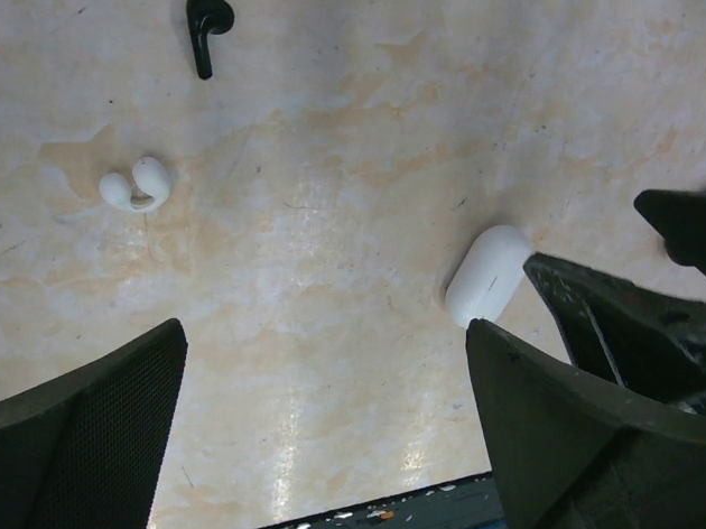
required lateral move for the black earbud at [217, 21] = left
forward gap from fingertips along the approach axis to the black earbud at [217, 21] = 0.112 m
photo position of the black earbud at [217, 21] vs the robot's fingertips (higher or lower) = higher
